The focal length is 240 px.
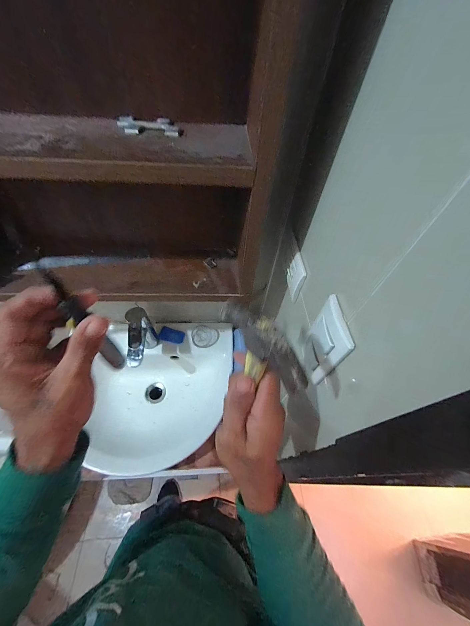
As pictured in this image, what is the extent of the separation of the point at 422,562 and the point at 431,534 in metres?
0.137

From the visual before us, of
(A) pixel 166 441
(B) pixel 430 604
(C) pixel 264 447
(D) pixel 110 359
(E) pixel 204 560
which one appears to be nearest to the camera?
(C) pixel 264 447

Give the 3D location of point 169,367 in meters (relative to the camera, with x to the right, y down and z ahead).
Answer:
(-0.209, 0.176, 0.759)

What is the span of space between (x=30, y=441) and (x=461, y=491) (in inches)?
61.94

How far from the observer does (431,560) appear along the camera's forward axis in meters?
0.908

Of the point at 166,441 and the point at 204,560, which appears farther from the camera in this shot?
the point at 166,441

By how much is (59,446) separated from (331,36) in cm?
52.2

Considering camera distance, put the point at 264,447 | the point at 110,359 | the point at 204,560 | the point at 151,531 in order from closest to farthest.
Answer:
the point at 264,447 → the point at 110,359 → the point at 204,560 → the point at 151,531

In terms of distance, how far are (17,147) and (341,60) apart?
0.384m

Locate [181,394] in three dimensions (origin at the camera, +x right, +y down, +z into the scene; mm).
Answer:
(-167, 256, 740)

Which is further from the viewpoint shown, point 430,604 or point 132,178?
point 430,604

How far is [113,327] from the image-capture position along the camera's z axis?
0.710 metres

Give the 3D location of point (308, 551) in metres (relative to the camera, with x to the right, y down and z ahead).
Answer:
(0.082, 0.264, 0.261)

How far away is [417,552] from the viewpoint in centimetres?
95.8

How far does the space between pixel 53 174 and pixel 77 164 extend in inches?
1.09

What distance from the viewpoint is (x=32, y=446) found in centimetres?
20.4

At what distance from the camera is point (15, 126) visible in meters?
0.272

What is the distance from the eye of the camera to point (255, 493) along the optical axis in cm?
25.4

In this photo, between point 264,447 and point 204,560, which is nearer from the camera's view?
point 264,447

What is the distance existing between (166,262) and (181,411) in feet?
1.592

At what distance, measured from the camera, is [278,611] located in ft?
0.843

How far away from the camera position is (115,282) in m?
0.413

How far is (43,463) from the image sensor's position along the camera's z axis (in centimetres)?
20.8
